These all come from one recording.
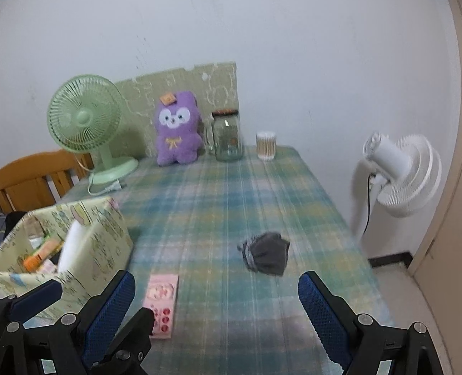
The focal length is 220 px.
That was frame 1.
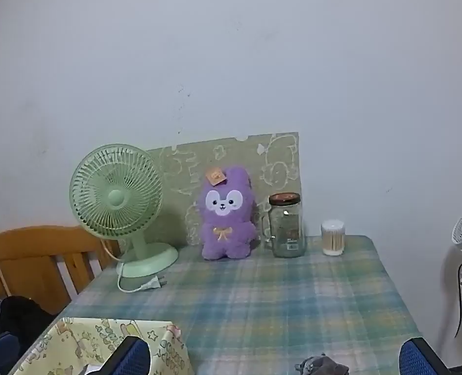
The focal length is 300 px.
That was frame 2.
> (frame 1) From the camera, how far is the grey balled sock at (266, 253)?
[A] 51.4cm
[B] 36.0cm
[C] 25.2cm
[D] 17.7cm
[C]
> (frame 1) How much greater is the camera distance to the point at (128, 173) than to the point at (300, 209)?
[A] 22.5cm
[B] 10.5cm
[A]
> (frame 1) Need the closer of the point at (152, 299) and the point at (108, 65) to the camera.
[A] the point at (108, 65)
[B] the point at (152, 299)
[B]
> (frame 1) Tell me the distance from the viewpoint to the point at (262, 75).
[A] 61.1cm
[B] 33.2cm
[A]
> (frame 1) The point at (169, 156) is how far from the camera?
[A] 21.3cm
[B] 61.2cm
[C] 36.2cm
[B]
